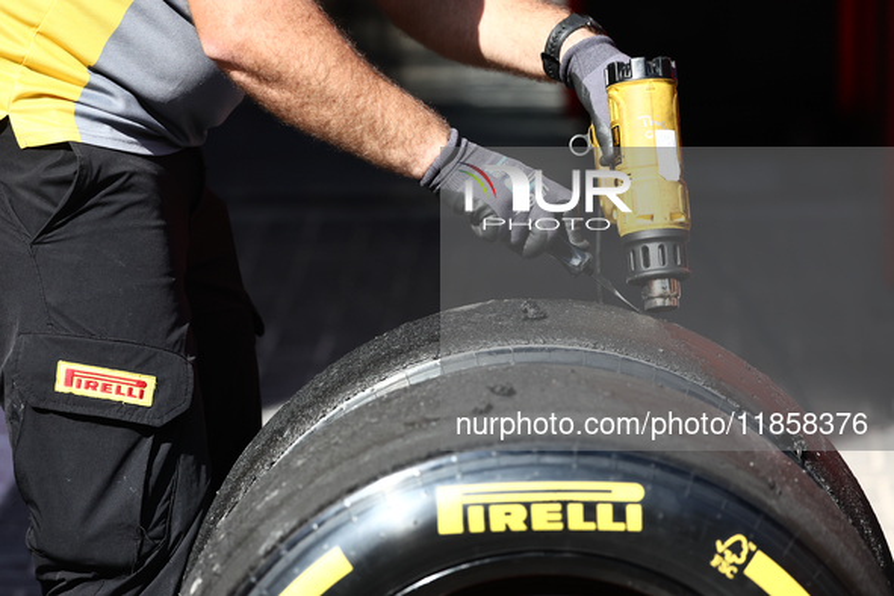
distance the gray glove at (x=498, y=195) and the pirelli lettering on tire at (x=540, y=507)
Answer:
0.36 meters
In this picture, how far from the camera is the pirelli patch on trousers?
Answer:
1.39 meters
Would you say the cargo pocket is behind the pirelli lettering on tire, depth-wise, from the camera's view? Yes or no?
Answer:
yes
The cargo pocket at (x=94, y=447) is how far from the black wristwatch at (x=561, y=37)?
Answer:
0.66 meters
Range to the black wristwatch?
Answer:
1.58 meters
